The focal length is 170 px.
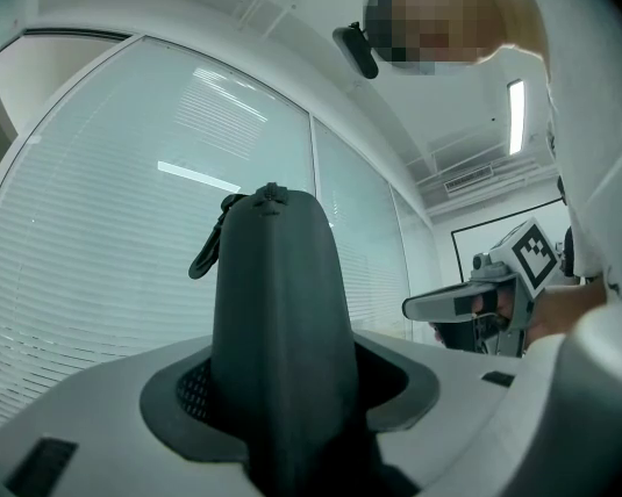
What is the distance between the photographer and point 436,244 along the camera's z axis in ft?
10.919

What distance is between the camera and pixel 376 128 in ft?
7.311

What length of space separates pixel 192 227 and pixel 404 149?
3.296 meters

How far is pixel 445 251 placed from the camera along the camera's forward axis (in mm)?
3168

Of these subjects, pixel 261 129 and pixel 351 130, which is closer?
pixel 261 129

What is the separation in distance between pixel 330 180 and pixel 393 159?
2.002 m

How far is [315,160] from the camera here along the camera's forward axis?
911 mm

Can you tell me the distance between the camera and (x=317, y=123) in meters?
1.072

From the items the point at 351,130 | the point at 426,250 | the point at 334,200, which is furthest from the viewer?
the point at 426,250

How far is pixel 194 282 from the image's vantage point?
405 millimetres

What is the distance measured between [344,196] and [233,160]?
682 millimetres

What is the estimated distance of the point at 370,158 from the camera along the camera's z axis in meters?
1.593

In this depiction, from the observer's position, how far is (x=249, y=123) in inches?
25.82

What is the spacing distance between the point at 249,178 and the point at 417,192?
3593mm

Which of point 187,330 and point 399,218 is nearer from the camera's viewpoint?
point 187,330

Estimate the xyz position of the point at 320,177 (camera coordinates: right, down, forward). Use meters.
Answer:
(0.054, -0.385, 0.910)

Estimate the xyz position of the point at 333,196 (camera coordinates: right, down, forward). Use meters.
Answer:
(0.124, -0.285, 0.947)
